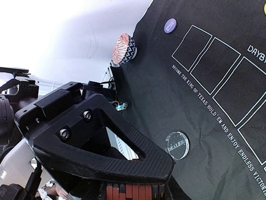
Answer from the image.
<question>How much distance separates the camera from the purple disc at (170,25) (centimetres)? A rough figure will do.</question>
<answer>approx. 35 cm</answer>
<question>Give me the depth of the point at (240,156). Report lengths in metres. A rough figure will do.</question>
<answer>approx. 0.16 m</answer>
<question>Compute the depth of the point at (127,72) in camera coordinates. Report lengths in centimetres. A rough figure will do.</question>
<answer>approx. 51 cm</answer>
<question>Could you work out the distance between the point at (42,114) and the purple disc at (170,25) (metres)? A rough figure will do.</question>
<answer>approx. 0.37 m</answer>
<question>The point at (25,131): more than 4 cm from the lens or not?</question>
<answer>yes</answer>
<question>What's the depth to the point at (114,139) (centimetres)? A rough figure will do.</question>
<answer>approx. 50 cm</answer>
